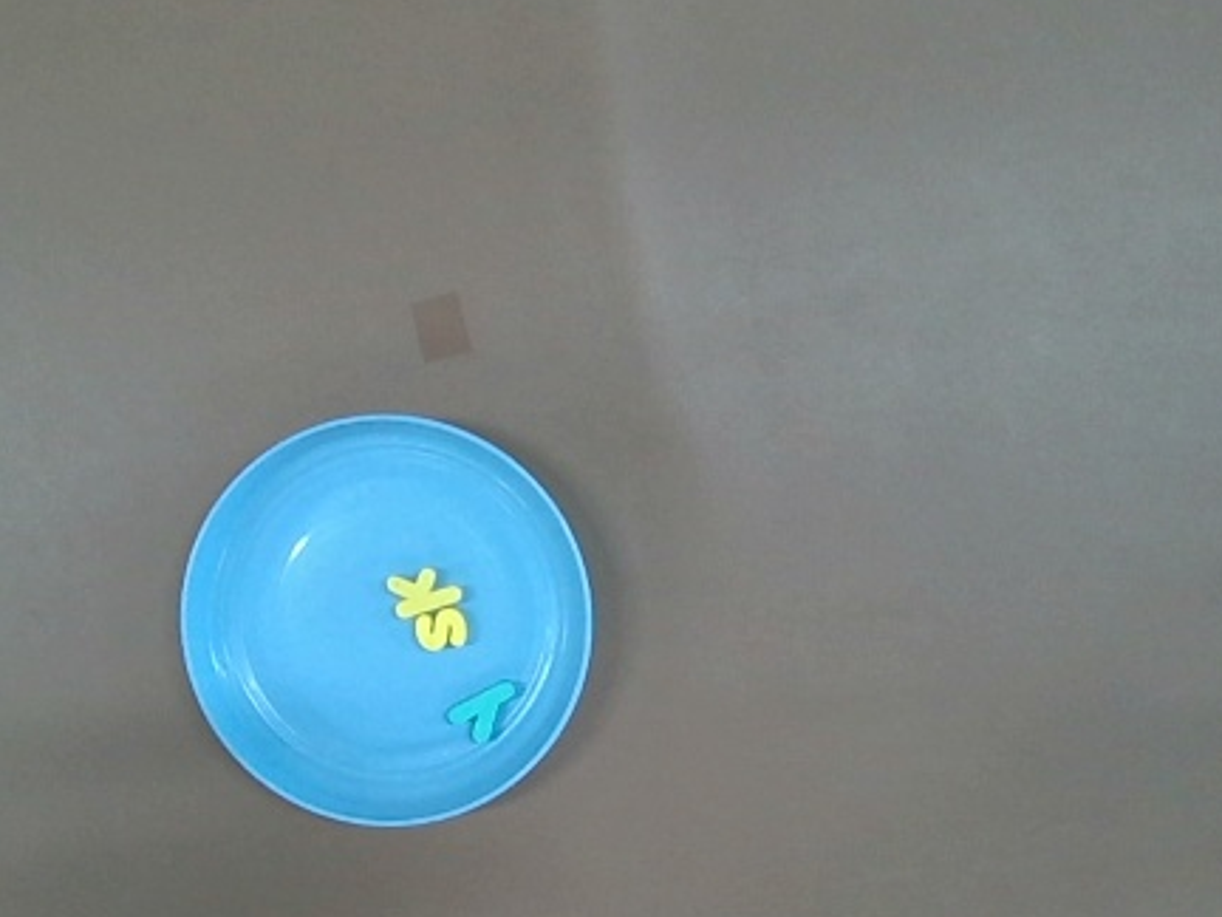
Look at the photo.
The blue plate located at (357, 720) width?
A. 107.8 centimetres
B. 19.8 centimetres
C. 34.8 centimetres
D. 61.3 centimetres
B. 19.8 centimetres
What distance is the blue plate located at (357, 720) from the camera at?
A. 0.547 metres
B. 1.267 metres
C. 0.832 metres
A. 0.547 metres
